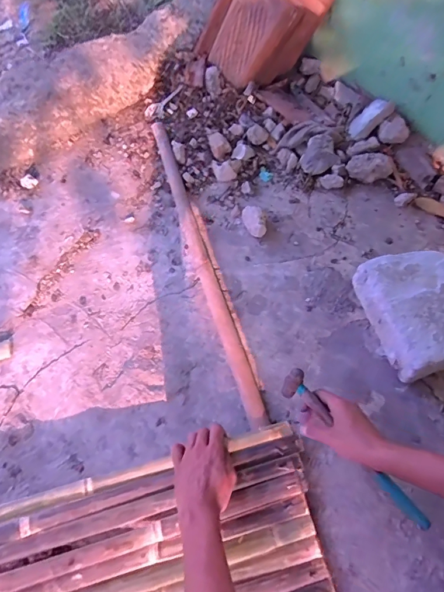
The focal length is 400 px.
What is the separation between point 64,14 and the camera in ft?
7.421

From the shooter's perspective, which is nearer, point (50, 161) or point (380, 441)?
point (380, 441)

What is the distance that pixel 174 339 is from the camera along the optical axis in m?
0.826

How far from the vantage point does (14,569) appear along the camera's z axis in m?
0.588

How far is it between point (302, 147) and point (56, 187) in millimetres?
655

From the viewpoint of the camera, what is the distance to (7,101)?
112.8 cm

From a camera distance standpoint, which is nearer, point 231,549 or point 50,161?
point 231,549

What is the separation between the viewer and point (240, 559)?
0.592m

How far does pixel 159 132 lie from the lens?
3.664 ft

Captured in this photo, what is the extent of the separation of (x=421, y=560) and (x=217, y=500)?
32.6 centimetres

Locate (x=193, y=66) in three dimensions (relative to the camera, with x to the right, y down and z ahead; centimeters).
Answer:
(-8.4, -68.3, 119.6)

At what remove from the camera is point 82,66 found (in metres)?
1.176

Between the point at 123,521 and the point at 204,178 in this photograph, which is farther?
the point at 204,178

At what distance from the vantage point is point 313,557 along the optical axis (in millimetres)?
596

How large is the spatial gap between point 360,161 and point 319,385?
1.831 ft

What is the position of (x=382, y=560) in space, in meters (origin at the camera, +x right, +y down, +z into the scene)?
(0.243, 0.401, 0.608)

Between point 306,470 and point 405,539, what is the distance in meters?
0.174

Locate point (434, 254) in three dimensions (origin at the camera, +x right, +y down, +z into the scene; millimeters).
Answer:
(405, -80, 764)

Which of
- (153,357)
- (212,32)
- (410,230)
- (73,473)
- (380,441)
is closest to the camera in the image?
(380,441)

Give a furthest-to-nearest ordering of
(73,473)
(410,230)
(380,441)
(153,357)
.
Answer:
(410,230), (153,357), (73,473), (380,441)

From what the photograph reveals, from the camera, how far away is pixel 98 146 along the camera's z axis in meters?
1.136

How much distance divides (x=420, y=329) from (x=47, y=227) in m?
0.869

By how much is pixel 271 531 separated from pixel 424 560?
23.3 centimetres
